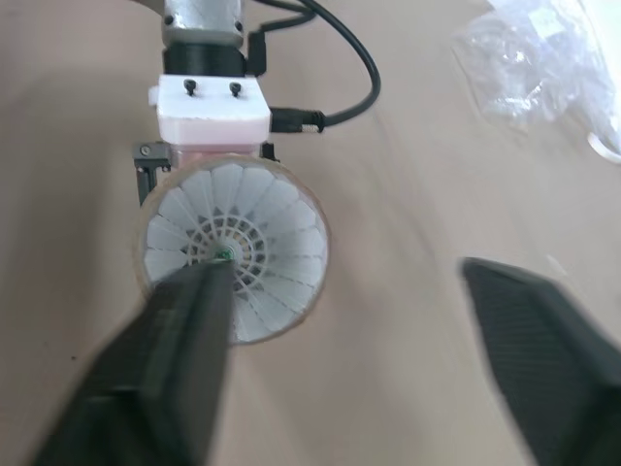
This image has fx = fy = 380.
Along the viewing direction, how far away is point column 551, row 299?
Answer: Somewhere near 7.1 centimetres.
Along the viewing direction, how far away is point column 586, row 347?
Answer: Somewhere near 6.2 centimetres.
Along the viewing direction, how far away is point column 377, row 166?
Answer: Somewhere near 38.9 centimetres.
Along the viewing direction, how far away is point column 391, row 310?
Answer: Somewhere near 30.0 centimetres.
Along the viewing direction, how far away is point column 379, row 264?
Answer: Somewhere near 32.2 centimetres.
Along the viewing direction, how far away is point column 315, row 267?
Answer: Somewhere near 15.4 centimetres.
